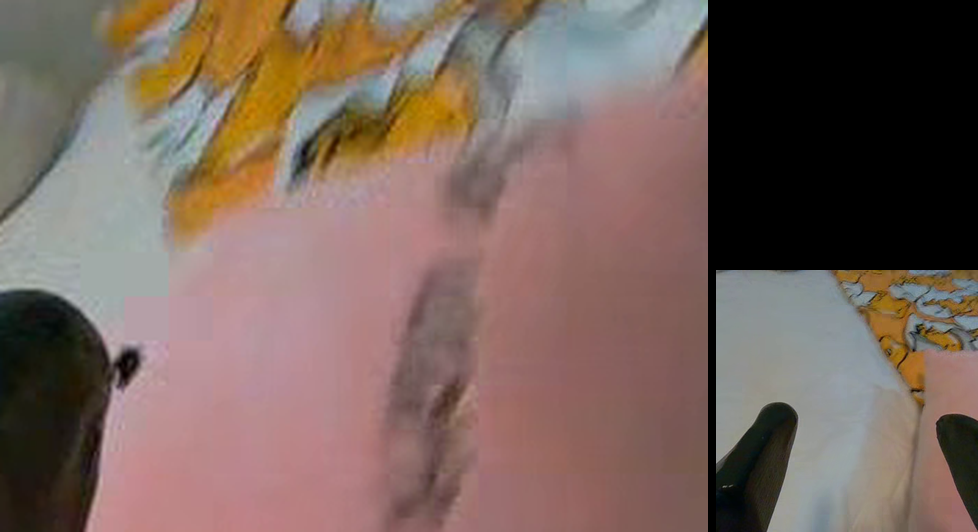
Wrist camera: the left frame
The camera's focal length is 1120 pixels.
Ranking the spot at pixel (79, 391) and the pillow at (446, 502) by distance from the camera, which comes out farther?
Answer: The pillow at (446, 502), it's more distant.
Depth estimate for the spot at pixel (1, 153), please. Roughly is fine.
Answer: Estimated at 1048 mm.
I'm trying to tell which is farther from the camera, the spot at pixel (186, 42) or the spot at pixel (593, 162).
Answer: It would be the spot at pixel (186, 42).
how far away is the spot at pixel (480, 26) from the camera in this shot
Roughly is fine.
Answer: Maybe 622 mm.
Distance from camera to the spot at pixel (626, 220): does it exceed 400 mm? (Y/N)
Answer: N.
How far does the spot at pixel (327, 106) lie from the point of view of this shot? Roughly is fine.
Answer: 697 mm, roughly.
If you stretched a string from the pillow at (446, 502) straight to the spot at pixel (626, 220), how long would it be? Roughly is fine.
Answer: Looks like 80 mm.
